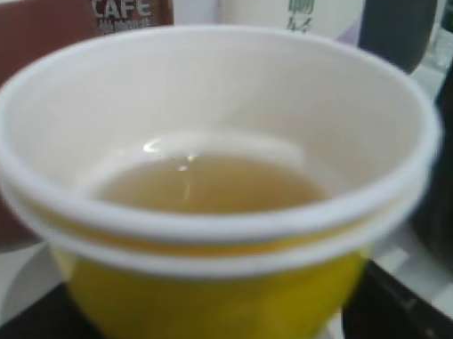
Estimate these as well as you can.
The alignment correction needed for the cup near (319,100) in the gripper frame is 0.020 m to the right and 0.055 m up.
